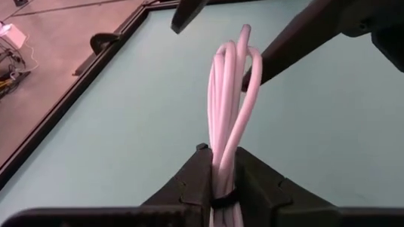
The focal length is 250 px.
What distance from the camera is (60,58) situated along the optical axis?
8.740ft

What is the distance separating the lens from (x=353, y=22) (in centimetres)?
8.3

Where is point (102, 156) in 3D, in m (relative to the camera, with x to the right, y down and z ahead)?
(-0.139, 0.060, 0.338)

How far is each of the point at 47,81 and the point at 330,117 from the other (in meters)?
2.739

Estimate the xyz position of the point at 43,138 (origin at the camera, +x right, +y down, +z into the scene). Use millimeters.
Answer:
(-268, 43, 408)

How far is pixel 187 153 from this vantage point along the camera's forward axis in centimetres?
29.9

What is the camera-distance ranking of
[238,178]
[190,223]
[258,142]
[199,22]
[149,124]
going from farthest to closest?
1. [199,22]
2. [149,124]
3. [258,142]
4. [238,178]
5. [190,223]

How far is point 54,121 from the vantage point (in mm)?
426

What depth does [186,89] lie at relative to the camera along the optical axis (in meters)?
0.380

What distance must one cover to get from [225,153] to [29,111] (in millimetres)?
2588

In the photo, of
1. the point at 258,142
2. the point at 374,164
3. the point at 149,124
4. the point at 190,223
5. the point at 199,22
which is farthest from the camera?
the point at 199,22

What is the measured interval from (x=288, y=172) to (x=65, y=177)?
291mm

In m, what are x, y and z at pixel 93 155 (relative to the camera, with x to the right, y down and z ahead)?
(-0.155, 0.060, 0.345)

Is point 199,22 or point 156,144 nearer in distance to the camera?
point 156,144

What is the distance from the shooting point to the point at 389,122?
25.1 cm

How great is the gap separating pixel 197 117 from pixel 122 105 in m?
0.143

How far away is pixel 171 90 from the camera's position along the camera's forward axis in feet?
1.281

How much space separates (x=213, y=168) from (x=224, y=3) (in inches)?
20.78

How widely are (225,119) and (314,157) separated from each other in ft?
0.651

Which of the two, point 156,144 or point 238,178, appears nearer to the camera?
point 238,178

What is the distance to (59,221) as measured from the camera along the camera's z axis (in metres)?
0.034

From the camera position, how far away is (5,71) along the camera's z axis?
2765 millimetres
